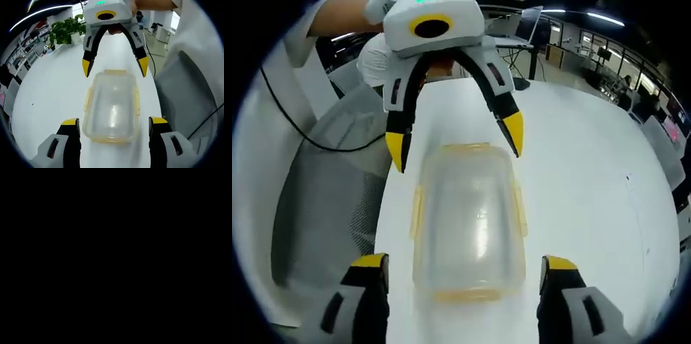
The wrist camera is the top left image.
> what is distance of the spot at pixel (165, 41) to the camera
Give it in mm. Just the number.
2479
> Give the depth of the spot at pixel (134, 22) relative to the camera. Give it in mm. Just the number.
100
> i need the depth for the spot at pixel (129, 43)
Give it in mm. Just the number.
473
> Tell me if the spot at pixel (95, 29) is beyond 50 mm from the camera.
Yes.
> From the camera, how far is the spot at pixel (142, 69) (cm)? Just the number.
15.1
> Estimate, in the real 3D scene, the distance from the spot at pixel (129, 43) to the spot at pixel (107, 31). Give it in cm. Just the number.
31.0
